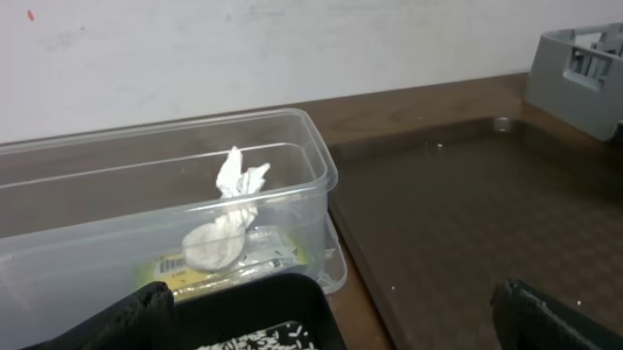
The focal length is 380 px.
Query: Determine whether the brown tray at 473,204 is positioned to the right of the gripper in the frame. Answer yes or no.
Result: Yes.
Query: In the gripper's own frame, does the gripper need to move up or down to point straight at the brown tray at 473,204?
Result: Shift down.
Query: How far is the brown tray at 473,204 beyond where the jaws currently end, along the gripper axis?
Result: Something like 250 millimeters.
